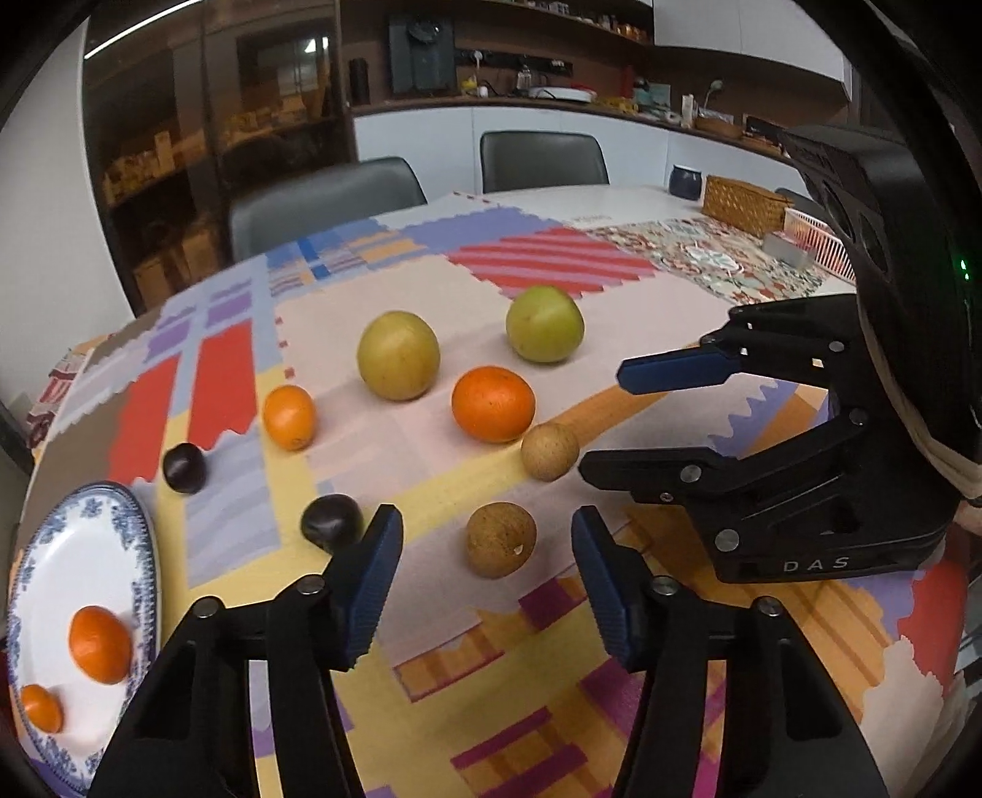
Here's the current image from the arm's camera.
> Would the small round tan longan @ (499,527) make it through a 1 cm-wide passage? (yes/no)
no
